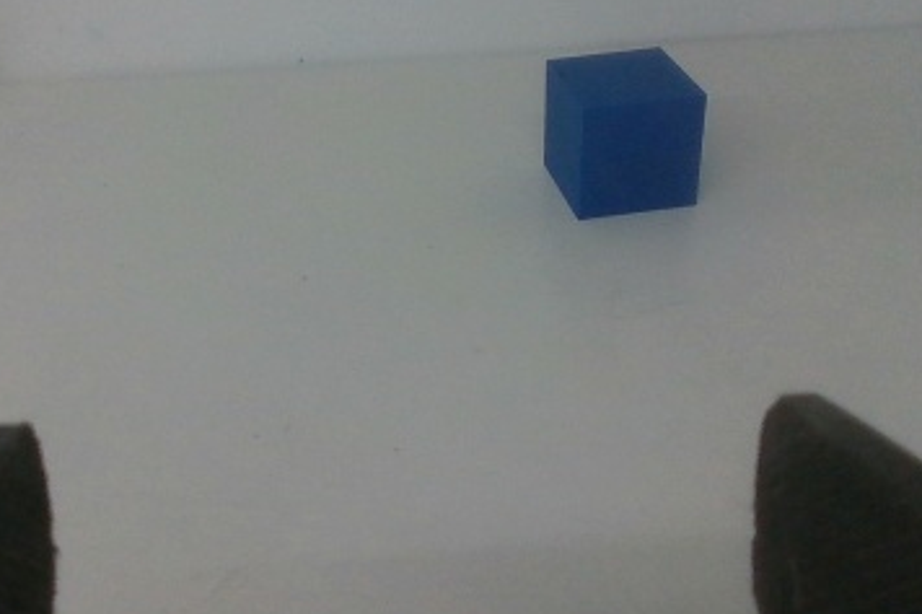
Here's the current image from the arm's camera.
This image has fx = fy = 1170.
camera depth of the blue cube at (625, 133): 46.4 centimeters
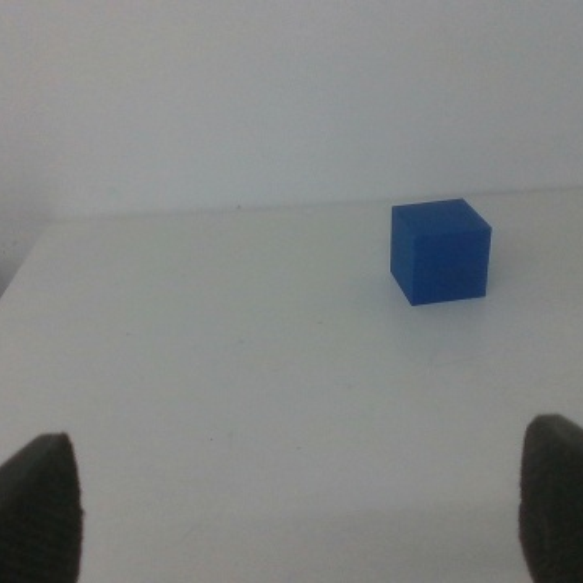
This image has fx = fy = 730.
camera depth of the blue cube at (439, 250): 46.5 centimeters
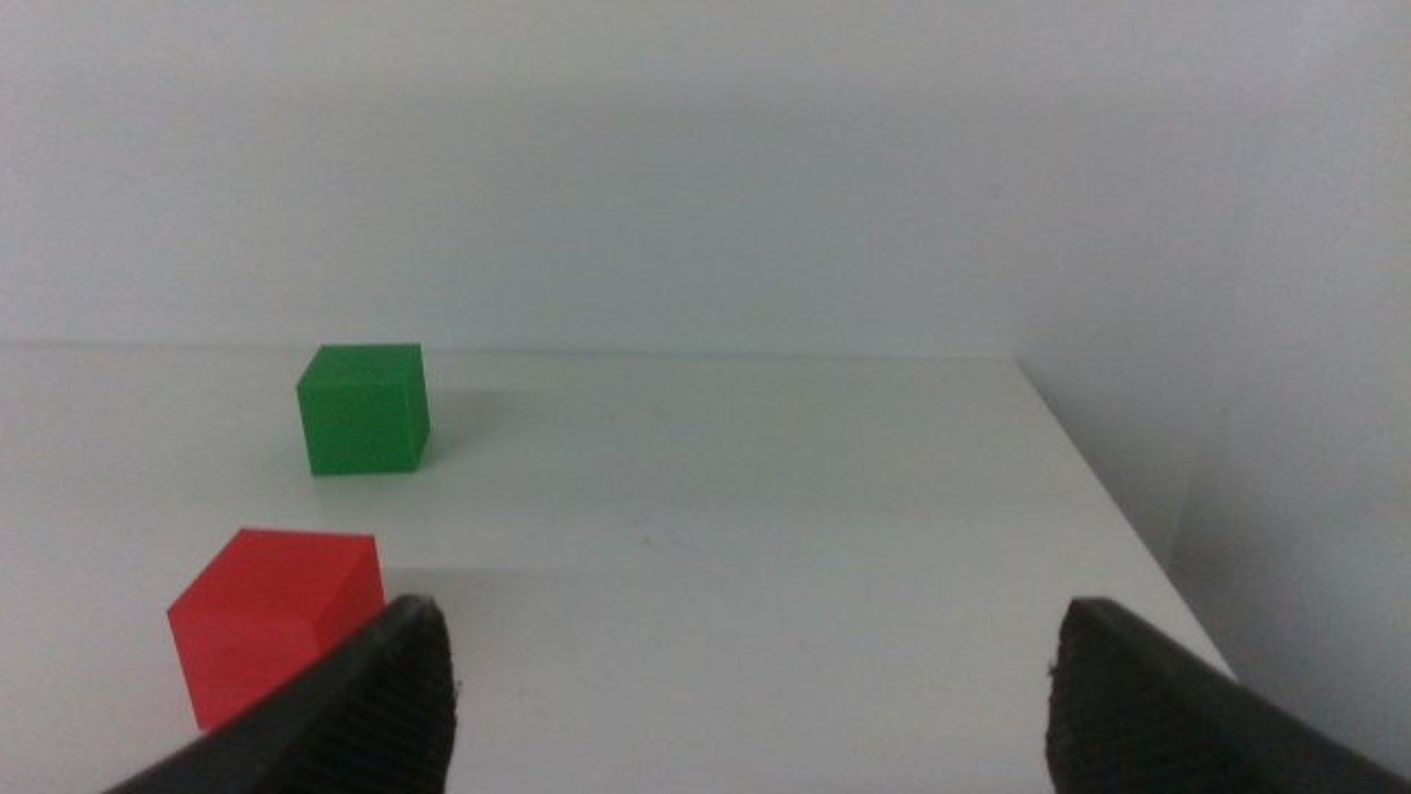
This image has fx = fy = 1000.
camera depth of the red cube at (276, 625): 33.1 centimeters
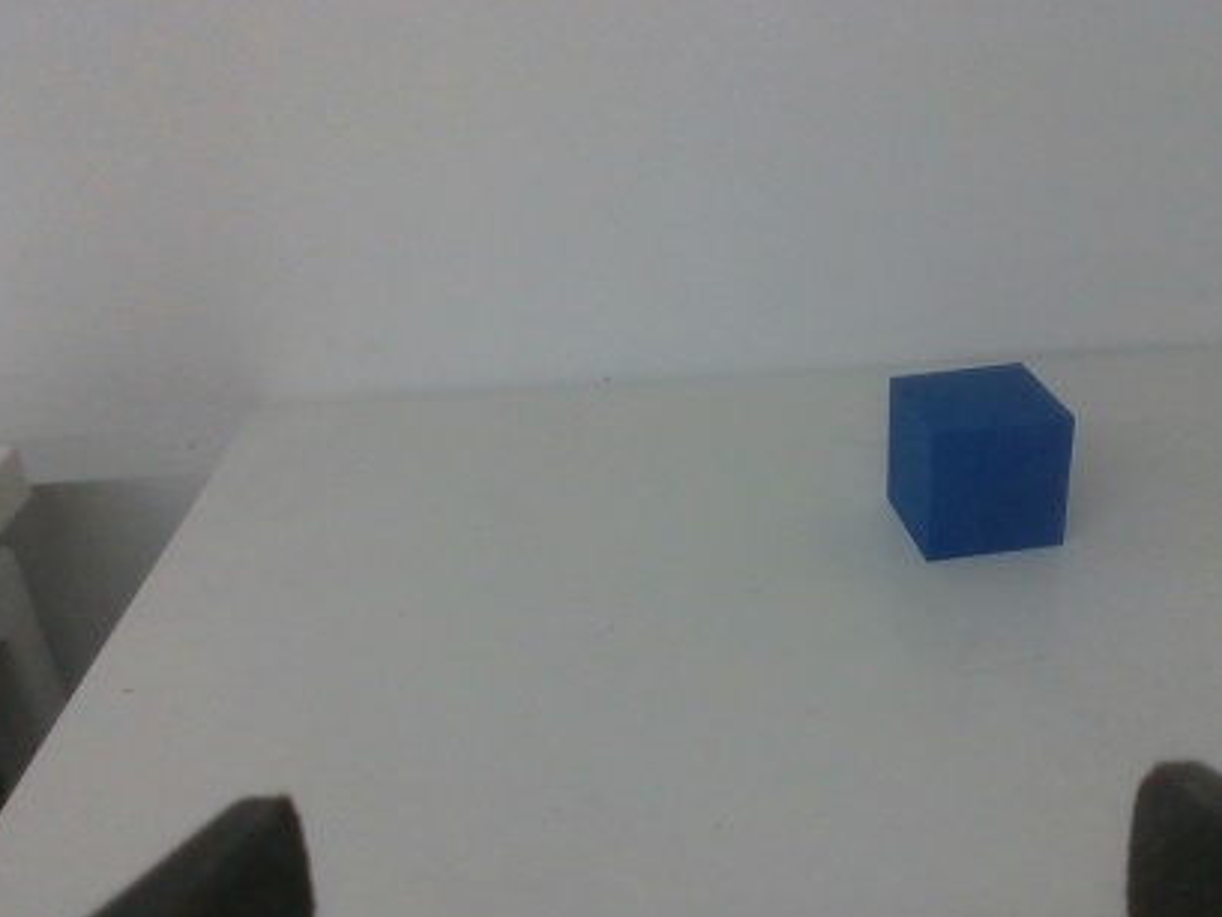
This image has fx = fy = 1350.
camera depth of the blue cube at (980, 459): 46.6 centimeters
